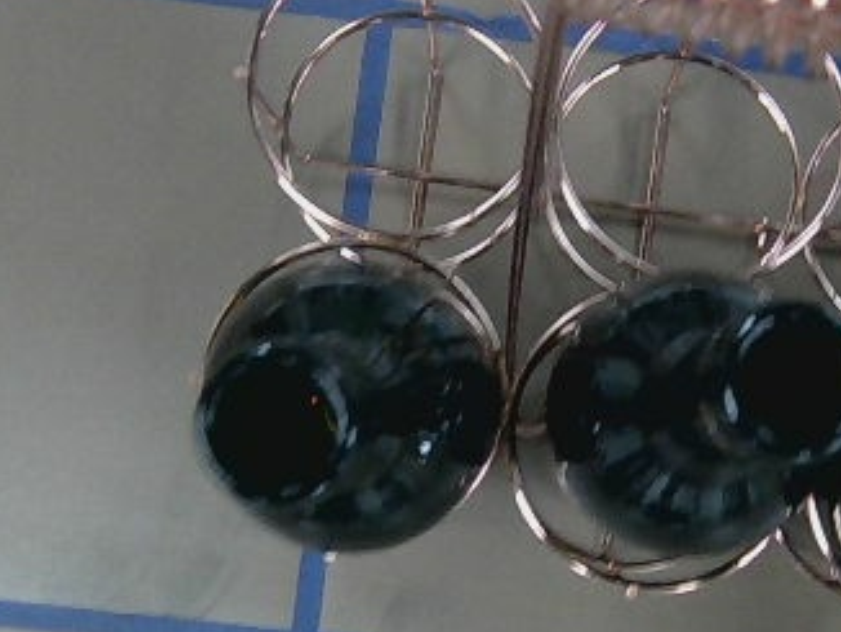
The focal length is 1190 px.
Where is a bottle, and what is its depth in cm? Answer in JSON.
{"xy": [349, 403], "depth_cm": 19.3}
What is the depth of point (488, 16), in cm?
45.1
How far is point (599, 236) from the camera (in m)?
0.448
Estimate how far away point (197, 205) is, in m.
0.444
